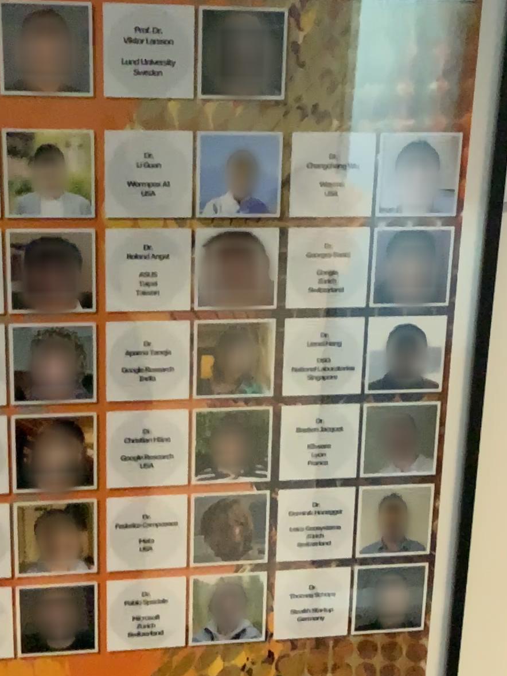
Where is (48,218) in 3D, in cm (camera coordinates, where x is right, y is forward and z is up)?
(-16, 73, 10)

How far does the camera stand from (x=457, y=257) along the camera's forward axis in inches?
31.3

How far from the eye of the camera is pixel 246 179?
0.75 m

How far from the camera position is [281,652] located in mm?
893

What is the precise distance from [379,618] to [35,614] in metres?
0.32

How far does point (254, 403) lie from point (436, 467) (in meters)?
0.18

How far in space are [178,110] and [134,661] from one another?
499mm

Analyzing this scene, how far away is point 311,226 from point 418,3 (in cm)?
20

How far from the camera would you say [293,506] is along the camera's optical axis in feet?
2.78

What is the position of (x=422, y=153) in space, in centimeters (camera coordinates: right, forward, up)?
(14, 77, 15)

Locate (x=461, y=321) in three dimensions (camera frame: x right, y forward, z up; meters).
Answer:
(0.18, 0.82, 0.01)

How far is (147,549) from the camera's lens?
84 centimetres

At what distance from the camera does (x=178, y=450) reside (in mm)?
812

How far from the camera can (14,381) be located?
0.77 metres

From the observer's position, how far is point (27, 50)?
69cm

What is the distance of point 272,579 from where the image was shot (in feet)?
2.85

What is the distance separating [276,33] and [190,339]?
0.86ft
